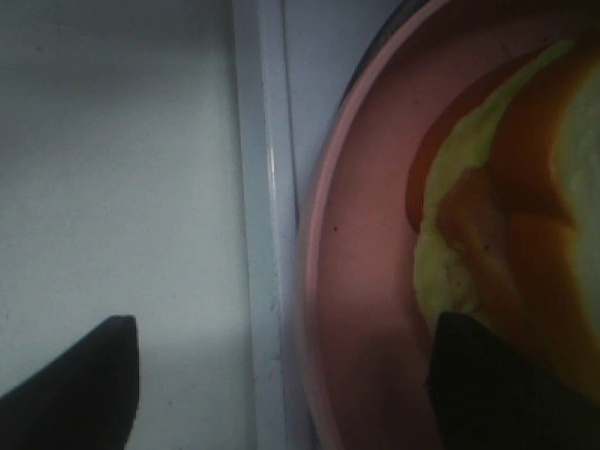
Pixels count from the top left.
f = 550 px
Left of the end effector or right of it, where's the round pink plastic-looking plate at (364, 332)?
right
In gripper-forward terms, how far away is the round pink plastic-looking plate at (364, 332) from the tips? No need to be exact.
around 4 centimeters
